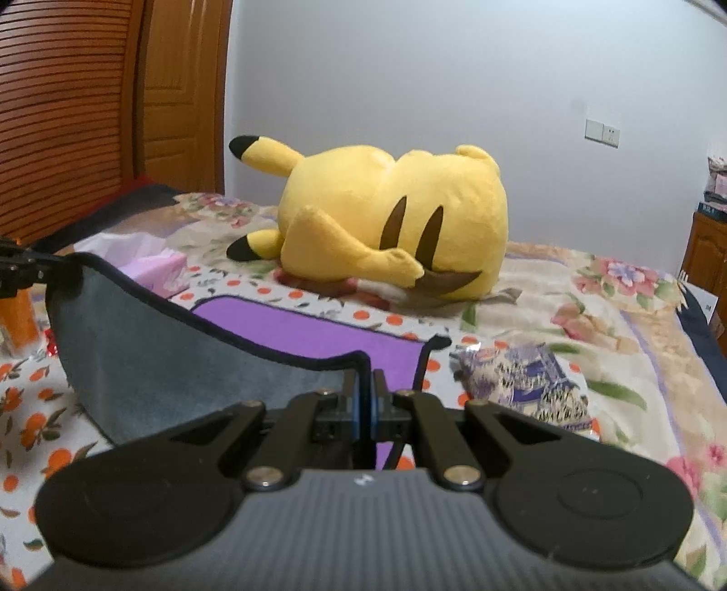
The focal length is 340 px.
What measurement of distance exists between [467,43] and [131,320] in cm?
158.8

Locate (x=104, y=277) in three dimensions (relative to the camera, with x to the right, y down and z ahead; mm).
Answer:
(-185, -16, 184)

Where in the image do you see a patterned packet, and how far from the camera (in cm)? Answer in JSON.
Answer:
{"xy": [523, 378], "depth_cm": 27.4}

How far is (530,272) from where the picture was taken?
2.032 ft

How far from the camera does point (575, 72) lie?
3.252ft

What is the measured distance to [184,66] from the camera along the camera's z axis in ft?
4.046

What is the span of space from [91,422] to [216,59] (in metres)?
1.980

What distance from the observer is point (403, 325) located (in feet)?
1.323

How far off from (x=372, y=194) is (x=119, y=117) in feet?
2.684

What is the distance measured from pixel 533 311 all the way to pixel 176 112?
1.773 m

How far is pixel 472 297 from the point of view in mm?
495

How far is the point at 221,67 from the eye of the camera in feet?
4.783

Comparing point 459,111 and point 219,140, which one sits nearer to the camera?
point 459,111

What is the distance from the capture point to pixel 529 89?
1.111 metres

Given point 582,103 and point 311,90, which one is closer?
point 582,103

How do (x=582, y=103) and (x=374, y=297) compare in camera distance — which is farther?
(x=582, y=103)

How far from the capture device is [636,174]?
1056 mm

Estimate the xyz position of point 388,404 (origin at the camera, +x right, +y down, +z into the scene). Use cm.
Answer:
(0.7, 3.3, 10.1)
